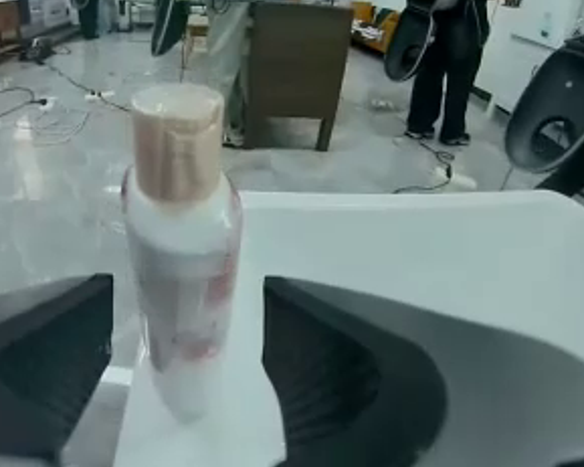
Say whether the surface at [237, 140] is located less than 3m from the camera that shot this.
yep
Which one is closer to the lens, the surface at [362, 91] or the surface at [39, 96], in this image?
the surface at [39, 96]
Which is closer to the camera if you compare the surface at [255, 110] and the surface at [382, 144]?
the surface at [255, 110]
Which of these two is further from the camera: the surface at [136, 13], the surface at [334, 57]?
the surface at [136, 13]
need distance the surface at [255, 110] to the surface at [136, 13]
about 4.54m
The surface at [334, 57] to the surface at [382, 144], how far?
about 0.70m
